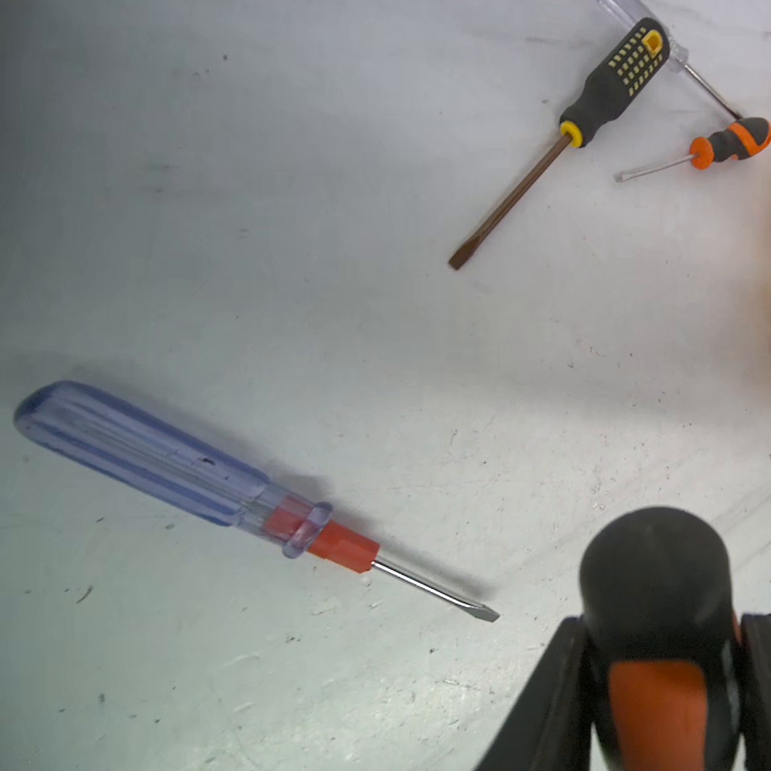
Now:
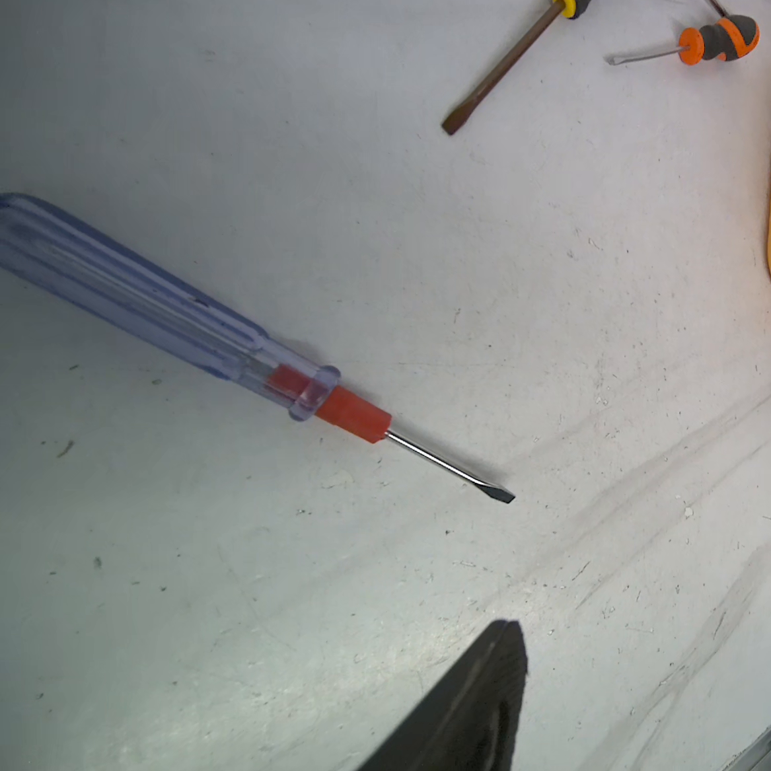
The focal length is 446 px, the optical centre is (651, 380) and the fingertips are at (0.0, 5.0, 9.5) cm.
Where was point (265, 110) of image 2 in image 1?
[286, 271]
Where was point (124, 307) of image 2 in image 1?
[141, 473]
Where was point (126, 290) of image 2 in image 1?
[146, 454]
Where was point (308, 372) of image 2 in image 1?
[301, 513]
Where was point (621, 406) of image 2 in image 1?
[619, 509]
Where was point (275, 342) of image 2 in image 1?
[274, 485]
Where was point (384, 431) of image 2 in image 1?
[371, 561]
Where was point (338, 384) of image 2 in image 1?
[330, 520]
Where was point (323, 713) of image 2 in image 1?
out of view
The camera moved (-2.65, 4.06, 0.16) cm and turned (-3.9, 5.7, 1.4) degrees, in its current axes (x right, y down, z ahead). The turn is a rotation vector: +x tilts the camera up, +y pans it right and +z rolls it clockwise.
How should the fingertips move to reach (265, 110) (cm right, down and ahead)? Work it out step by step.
In image 1: (286, 271)
Lens distortion: small
Without the rotation = (286, 271) rotated by (3.9, -5.7, -1.4) degrees = (193, 237)
Parallax in y = 237 − 110 = 127 px
Pixels from centre = 237 − 380 = -143 px
Depth = (focal length × move down − pixels from centre × move ahead) / parallax = (446 × 4.06 − (-143) × 0.16) / 127 = (1810.76 − (-22.88)) / 127 = 1833.64 / 127 = 14.4 cm
Right of the camera ≈ -12.5 cm
Down from the camera ≈ -8.2 cm
Offset = (right, down, depth) − fingertips = (-12.5, -8.2, 14.4) − (0.0, 5.0, 9.5) = (-12.5, -13.2, 4.9) cm
Is that point where the fingertips would close? no
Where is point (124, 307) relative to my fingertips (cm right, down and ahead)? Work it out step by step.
In image 1: (141, 473)
Lens distortion: small
Without the rotation = (141, 473) rotated by (3.9, -5.7, -1.4) degrees = (36, 466)
Parallax in y = 466 − 307 = 159 px
Pixels from centre = 466 − 380 = 86 px
Depth = (focal length × move down − pixels from centre × move ahead) / parallax = (446 × 4.06 − 86 × 0.16) / 159 = (1810.76 − 13.76) / 159 = 1797 / 159 = 11.3 cm
Right of the camera ≈ -13.4 cm
Down from the camera ≈ -1.7 cm
Offset = (right, down, depth) − fingertips = (-13.4, -1.7, 11.3) − (0.0, 5.0, 9.5) = (-13.4, -6.7, 1.8) cm
Is that point where the fingertips would close? no
